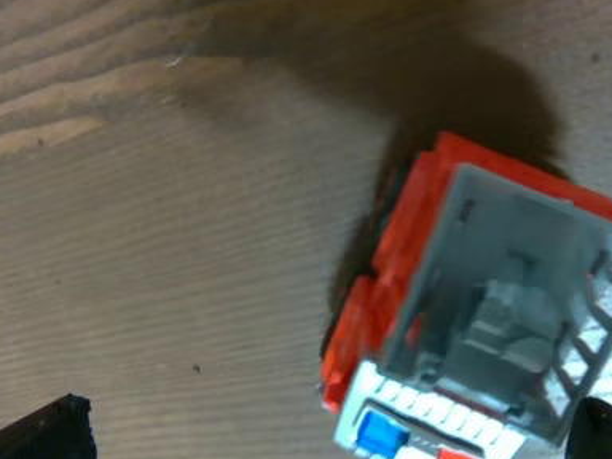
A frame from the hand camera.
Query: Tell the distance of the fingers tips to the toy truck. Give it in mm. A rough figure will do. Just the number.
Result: 45
